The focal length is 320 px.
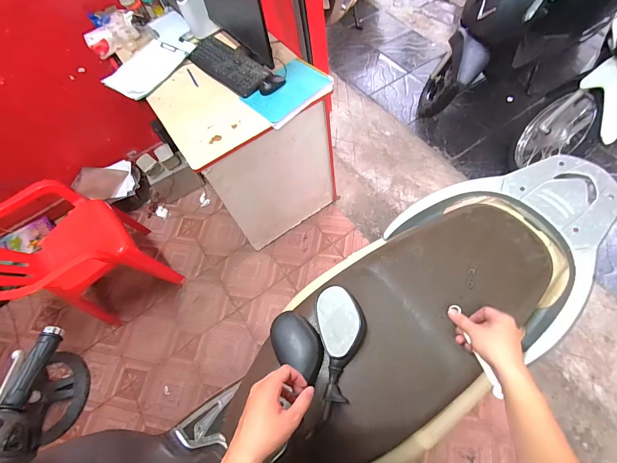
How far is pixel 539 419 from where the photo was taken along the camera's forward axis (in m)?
0.386

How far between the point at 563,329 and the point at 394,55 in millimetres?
2451

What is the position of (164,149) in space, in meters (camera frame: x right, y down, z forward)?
(-0.747, -0.423, 1.670)

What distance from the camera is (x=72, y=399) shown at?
4.745 ft

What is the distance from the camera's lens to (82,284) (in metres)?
1.286

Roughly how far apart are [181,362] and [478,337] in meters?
1.344

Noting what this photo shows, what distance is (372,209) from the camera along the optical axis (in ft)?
5.763

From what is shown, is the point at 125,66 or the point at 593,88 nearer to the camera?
the point at 125,66

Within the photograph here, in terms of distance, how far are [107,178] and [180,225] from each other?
0.461 m

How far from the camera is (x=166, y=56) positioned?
1301 millimetres

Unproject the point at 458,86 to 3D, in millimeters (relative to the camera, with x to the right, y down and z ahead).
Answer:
(824, -797, 1768)

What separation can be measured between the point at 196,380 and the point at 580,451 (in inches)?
59.57

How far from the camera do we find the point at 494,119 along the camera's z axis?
213.4cm

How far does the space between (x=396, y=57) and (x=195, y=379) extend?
2.515m

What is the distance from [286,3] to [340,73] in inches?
39.12

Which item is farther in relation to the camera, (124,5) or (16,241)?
(16,241)

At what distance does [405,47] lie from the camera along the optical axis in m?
2.442

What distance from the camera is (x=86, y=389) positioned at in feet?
4.796

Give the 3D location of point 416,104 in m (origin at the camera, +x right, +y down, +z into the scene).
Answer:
(0.718, -0.846, 2.143)

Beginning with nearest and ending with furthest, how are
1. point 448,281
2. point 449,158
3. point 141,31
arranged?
point 448,281 → point 141,31 → point 449,158

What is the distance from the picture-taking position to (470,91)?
6.871 feet

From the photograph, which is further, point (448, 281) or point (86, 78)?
point (86, 78)

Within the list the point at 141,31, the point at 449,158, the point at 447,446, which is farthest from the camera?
the point at 449,158
